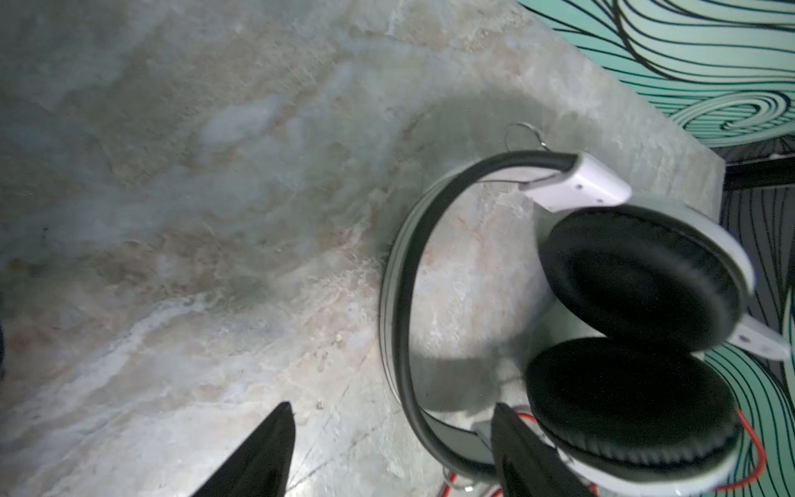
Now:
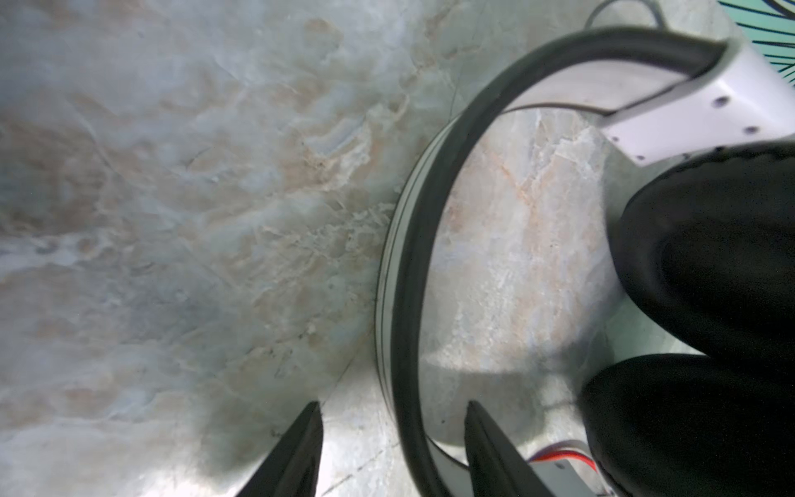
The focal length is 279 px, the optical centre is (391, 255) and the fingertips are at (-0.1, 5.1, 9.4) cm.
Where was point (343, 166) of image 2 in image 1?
[354, 232]
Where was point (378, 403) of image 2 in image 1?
[383, 384]
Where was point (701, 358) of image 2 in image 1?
[604, 339]
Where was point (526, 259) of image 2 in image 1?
[479, 278]
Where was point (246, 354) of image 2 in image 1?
[300, 357]
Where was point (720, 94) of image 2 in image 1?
[577, 183]
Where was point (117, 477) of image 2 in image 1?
[228, 437]
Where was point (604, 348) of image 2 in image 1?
[543, 336]
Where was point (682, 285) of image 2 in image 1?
[588, 290]
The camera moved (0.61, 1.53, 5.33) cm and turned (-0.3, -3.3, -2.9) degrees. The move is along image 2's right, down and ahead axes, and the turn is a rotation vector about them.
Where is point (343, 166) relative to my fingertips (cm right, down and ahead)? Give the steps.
Same point in image 1: (354, 232)
Lens distortion: small
Without the rotation = (354, 232) rotated by (0.3, 3.3, 2.9) degrees = (371, 229)
Parallax in y = 229 - 166 = 63 px
Pixels from centre = 229 - 255 = -26 px
Depth = (focal length * move down - pixels from centre * move ahead) / parallax = (279 * 1.53 - (-26) * 5.33) / 63 = (426.87 - (-138.58)) / 63 = 565.45 / 63 = 9.0 cm
Right of the camera ~ -1.5 cm
Down from the camera ~ -2.7 cm
From the fingertips = (right, down, depth) - fingertips = (-1.5, -2.7, 9.0) - (-0.1, 5.1, 9.4) = (-1.4, -7.8, -0.4) cm
Would the fingertips close on that exact spot? no
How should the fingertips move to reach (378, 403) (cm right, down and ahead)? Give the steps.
Same point in image 1: (383, 384)
Lens distortion: small, but non-square pixels can throw off triangulation
Depth by eye ~ 10.6 cm
Right of the camera ~ -0.5 cm
Down from the camera ~ 5.2 cm
From the fingertips = (right, down, depth) - fingertips = (-0.5, 5.2, 10.6) - (-0.1, 5.1, 9.4) = (-0.4, 0.1, 1.2) cm
Would the fingertips close on that exact spot? maybe
